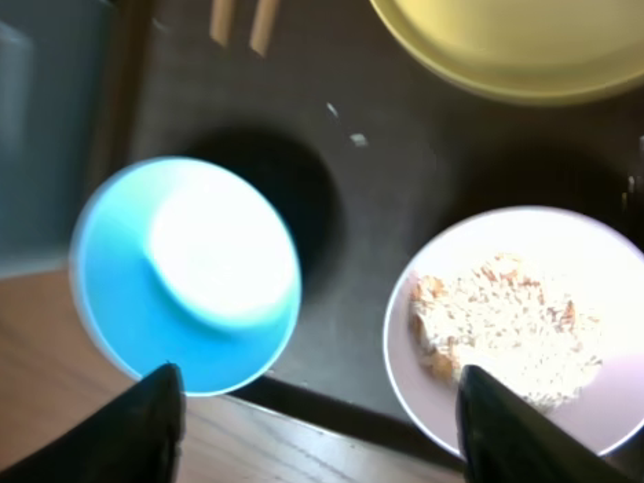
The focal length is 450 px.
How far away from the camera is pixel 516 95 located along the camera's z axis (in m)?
0.212

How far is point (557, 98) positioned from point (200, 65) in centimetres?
18.8

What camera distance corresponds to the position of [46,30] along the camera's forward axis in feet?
0.708

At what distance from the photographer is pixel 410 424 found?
0.258m

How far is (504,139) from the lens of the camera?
226 millimetres

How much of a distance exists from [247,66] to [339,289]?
0.133 metres

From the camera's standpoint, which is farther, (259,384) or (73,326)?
(73,326)

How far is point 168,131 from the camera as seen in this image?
0.257 meters

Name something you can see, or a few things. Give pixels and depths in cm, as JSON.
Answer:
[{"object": "light-blue bowl", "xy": [185, 275], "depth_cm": 26.4}, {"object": "white bowl", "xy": [430, 394], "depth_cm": 22.7}]

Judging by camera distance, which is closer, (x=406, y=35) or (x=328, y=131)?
(x=406, y=35)

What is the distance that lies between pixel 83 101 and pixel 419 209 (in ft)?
0.648

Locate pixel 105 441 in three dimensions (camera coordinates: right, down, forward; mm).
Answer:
(-31, 28, 63)

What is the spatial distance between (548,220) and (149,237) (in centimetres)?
20.7

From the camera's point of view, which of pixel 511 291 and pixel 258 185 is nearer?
pixel 511 291

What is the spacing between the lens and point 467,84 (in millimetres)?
225

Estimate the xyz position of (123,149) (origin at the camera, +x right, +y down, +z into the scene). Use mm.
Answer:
(-118, -55, 263)

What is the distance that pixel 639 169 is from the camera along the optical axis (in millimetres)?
217

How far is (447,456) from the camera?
25.5 centimetres
